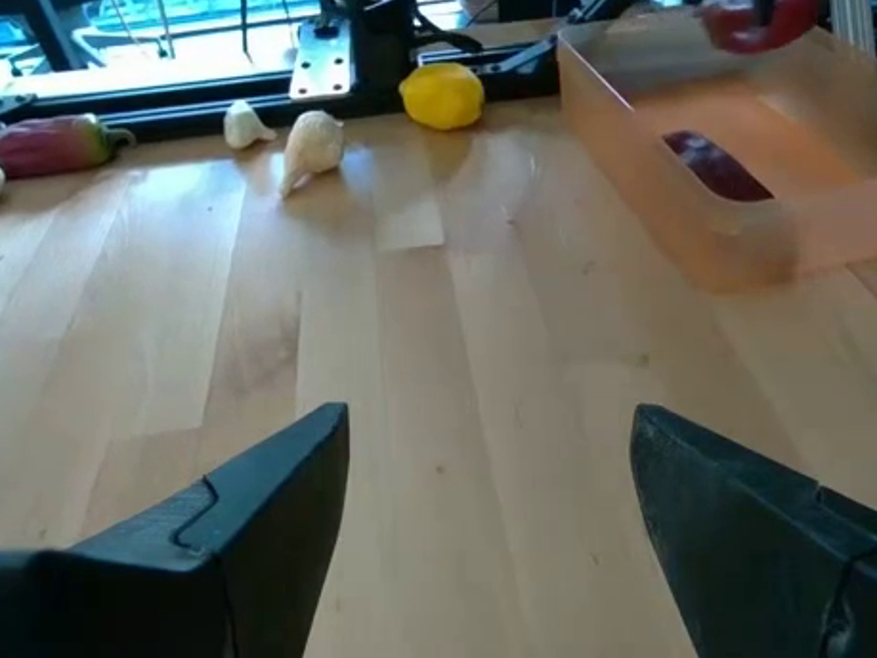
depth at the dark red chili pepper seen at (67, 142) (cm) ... 48
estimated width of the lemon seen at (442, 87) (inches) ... 3
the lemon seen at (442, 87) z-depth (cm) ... 49
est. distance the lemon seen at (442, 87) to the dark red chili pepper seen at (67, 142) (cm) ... 30
